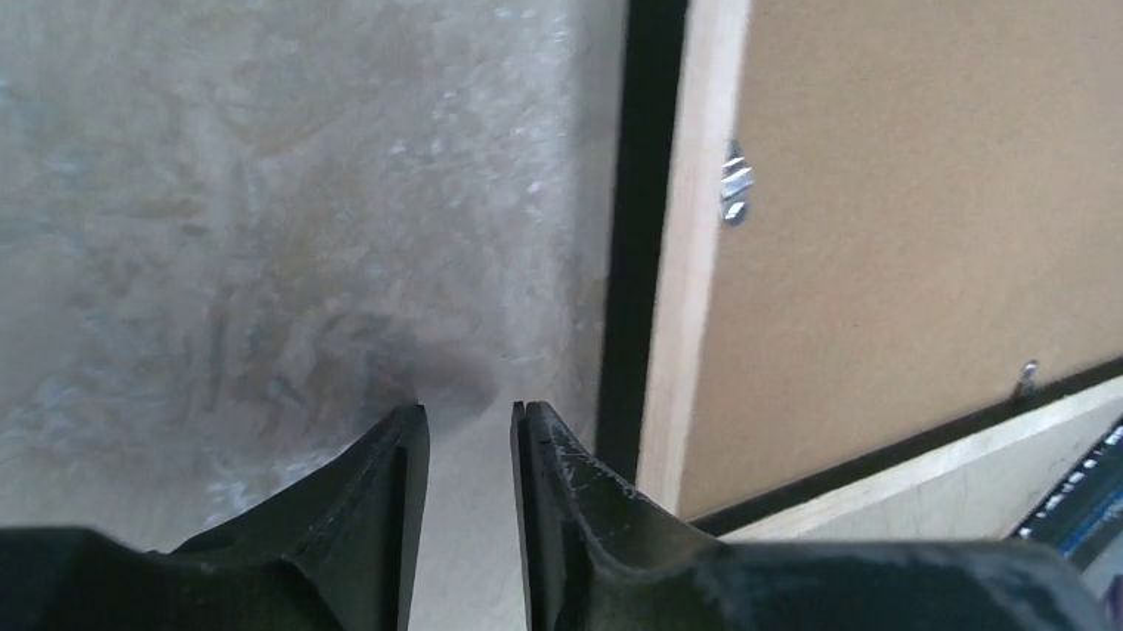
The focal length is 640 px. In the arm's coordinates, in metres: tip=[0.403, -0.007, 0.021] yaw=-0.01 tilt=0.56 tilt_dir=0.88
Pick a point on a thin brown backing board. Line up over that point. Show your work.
Thin brown backing board: pixel (921, 269)
Going straight down, the gripper lands at: (461, 398)
Error right in the picture ≈ 0.160 m
Error up in the picture ≈ 0.013 m
Picture right, in the arm's axes = (cos(yaw), sin(yaw)) = (cos(-0.01), sin(-0.01)) = (1.000, -0.010)
Picture up, in the arm's axes = (-sin(yaw), cos(yaw)) = (0.010, 1.000)
Move = error right × picture right + error up × picture up = 0.160 × (1.000, -0.010) + 0.013 × (0.010, 1.000) = (0.160, 0.011) m
Goal = tip + move = (0.403, -0.007) + (0.160, 0.011) = (0.563, 0.004) m
Distance to move = √(0.160² + 0.011²) = 0.160 m
Already lined up (within 0.02 m)? 0.160 ≥ 0.02, so no
